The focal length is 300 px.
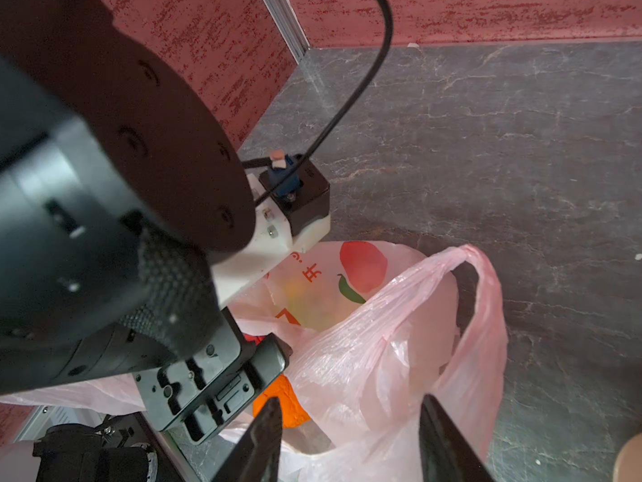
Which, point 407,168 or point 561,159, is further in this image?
point 407,168

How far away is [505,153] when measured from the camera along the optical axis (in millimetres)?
374

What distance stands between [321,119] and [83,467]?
0.551 m

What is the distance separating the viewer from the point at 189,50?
23.66 inches

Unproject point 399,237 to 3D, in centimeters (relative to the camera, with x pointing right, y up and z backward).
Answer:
(10.5, 0.4, -39.5)

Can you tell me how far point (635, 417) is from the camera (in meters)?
0.223

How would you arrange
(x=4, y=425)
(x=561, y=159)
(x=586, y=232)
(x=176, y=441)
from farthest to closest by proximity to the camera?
(x=4, y=425) → (x=176, y=441) → (x=561, y=159) → (x=586, y=232)

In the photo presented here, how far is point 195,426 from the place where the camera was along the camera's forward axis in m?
0.179

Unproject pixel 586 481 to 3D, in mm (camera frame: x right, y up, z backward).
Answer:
(210, -178, -222)

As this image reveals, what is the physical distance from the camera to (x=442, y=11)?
19.71 inches

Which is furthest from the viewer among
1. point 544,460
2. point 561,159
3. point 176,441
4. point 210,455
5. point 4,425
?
point 4,425

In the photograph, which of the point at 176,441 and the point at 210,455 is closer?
the point at 210,455

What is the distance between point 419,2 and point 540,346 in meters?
0.535

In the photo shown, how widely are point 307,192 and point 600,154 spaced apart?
36.1cm

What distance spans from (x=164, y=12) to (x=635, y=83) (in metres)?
0.712

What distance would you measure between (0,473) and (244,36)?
0.714m

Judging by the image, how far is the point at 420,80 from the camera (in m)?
0.507

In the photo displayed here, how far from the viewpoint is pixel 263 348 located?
0.591 ft

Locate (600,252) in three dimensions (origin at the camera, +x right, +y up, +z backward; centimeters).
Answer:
(27.9, -1.0, -28.1)

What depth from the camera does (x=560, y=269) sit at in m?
0.292

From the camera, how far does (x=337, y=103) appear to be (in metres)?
0.583

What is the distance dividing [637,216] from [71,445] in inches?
23.62

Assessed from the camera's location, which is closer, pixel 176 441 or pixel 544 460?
pixel 544 460
